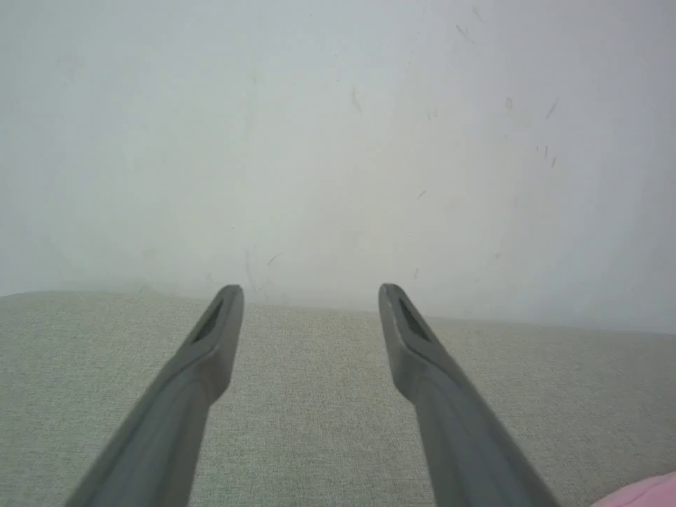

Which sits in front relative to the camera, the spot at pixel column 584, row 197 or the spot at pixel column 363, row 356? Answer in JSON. {"value": "spot at pixel column 363, row 356"}
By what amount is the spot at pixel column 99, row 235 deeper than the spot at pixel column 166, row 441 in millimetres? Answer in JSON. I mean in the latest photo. {"value_mm": 411}
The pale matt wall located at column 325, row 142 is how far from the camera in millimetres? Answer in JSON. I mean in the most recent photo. {"value_mm": 448}
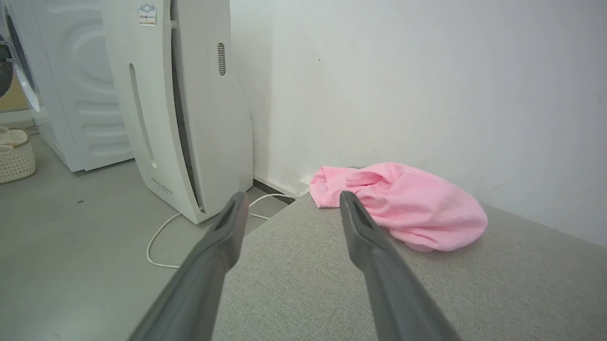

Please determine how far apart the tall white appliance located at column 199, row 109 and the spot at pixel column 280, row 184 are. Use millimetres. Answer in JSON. {"value_mm": 499}
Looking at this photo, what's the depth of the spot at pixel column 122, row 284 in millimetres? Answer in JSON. {"value_mm": 664}
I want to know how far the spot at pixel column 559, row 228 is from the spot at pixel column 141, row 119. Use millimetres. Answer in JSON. {"value_mm": 1217}
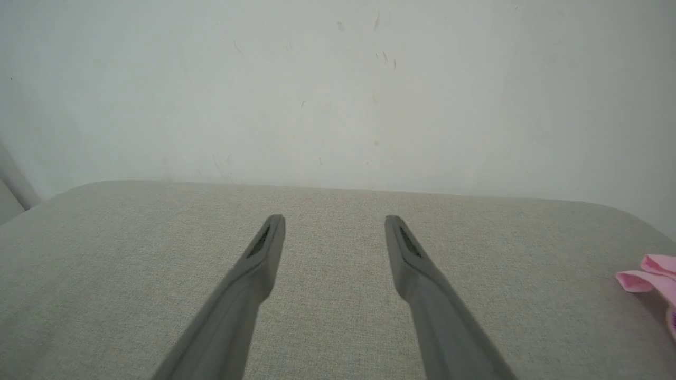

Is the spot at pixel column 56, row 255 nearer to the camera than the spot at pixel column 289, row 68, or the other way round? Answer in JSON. {"value": "spot at pixel column 56, row 255"}
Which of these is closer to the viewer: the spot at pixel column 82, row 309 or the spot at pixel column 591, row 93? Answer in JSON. {"value": "spot at pixel column 82, row 309"}
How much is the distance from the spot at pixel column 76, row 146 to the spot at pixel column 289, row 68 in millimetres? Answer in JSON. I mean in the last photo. {"value_mm": 658}
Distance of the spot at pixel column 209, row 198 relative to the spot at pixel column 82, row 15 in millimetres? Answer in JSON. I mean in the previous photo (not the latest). {"value_mm": 926}
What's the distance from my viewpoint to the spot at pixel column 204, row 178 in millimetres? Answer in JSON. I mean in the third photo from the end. {"value_mm": 450}
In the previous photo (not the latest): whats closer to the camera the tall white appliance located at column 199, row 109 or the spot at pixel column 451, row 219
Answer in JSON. {"value": "spot at pixel column 451, row 219"}
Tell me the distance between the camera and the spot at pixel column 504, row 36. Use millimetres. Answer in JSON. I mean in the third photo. {"value_mm": 415}
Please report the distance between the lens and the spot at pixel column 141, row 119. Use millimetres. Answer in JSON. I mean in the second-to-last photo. {"value_mm": 791}
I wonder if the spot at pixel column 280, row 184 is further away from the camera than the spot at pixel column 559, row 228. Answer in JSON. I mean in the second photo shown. {"value": true}
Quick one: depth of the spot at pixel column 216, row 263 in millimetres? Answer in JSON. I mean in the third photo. {"value_mm": 289}
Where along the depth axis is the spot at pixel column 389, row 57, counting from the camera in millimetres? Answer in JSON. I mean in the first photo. {"value_mm": 410}
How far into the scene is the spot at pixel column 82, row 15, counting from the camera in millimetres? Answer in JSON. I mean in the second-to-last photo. {"value_mm": 897}
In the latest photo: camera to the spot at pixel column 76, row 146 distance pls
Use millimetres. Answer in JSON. {"value_mm": 690}
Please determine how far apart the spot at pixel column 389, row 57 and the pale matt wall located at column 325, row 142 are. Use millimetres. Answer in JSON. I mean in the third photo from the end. {"value_mm": 125}
